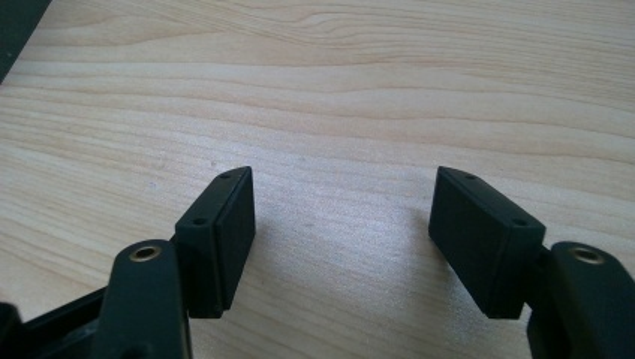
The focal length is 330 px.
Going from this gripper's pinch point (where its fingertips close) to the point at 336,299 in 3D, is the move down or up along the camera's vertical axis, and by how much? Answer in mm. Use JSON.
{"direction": "down", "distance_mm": 29}

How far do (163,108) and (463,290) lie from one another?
12.9 cm

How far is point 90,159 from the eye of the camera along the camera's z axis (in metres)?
0.122

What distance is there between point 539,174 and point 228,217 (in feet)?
0.357

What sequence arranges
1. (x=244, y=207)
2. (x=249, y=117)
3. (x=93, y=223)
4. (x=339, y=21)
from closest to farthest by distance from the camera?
(x=244, y=207)
(x=93, y=223)
(x=249, y=117)
(x=339, y=21)

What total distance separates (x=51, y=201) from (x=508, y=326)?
0.153 meters

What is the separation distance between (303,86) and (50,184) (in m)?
0.102

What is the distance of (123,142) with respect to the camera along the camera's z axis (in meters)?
0.126

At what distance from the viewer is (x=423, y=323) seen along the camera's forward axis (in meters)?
0.092

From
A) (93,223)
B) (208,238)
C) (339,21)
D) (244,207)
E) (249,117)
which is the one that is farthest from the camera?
(339,21)

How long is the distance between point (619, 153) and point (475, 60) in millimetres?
65

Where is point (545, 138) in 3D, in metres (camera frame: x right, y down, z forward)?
(0.087, -0.016, 0.123)

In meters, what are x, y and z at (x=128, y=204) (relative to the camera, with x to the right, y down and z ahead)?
(-0.066, 0.009, 0.112)

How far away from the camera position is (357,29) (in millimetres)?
156

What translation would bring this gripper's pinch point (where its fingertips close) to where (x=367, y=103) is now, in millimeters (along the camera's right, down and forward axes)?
(12, -37, 20)

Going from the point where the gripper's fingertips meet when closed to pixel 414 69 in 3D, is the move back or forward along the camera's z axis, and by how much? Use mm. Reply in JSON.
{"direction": "forward", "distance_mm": 30}

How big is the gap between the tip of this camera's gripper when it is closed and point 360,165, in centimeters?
1.5

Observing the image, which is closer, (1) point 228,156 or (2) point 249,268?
(2) point 249,268

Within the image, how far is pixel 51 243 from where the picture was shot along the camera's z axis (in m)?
0.106

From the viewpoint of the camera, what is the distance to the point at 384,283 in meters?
0.097

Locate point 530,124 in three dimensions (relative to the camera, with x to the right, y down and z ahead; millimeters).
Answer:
(84, -21, 126)

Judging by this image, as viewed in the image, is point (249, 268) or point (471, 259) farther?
point (249, 268)

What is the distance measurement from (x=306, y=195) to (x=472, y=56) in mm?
101

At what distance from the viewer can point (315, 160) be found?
119 mm

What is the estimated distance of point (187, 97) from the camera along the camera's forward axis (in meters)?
0.136

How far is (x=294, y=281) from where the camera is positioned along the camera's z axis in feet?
0.322
